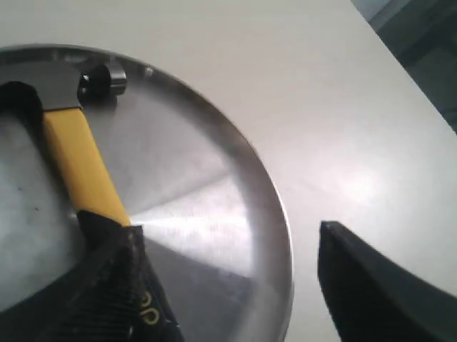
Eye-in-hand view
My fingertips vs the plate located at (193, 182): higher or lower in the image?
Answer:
The fingertips are lower in the image.
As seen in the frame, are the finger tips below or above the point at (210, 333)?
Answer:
In the frame, the finger tips are above the point at (210, 333).
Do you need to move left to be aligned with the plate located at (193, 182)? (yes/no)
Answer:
Yes
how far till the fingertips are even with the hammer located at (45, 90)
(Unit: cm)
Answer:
11 cm.
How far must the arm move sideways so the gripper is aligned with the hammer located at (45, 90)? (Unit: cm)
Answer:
Best guess: 11 cm to the left.
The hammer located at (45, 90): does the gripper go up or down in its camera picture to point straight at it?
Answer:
Up, in the camera frame.
